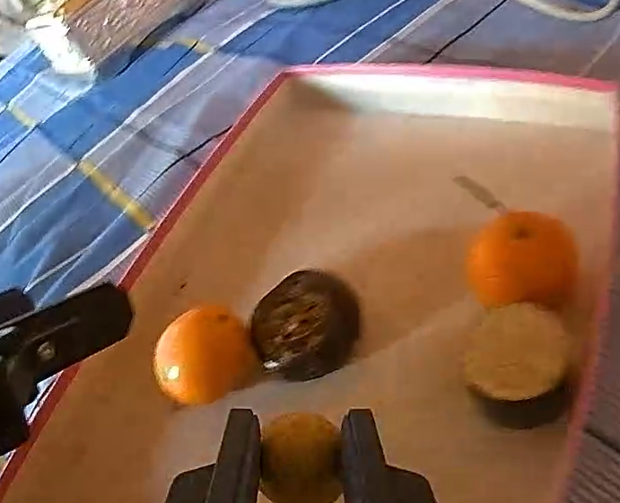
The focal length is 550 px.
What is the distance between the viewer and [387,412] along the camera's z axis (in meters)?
0.189

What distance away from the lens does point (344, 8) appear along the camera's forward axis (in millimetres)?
428

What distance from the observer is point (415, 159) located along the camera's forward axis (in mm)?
269

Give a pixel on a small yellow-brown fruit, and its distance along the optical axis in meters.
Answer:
[301, 462], 0.110 meters

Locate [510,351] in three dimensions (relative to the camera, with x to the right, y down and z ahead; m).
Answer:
(0.062, 0.030, 0.161)

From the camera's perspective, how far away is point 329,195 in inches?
10.72

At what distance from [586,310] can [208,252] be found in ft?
0.580

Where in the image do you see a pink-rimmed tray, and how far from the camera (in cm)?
[427,83], 27.4 cm

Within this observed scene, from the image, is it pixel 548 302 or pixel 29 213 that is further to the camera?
pixel 29 213

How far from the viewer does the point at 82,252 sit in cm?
31.8

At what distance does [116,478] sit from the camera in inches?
8.04

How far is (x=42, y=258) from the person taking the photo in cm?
33.0

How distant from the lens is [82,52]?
50.6 cm

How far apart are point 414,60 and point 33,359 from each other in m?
0.293

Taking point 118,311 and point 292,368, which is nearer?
point 118,311

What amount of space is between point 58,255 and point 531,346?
28.5 centimetres

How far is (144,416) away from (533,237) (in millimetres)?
170

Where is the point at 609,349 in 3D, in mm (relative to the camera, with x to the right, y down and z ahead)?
(109, 34, 177)

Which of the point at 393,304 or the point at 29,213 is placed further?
the point at 29,213
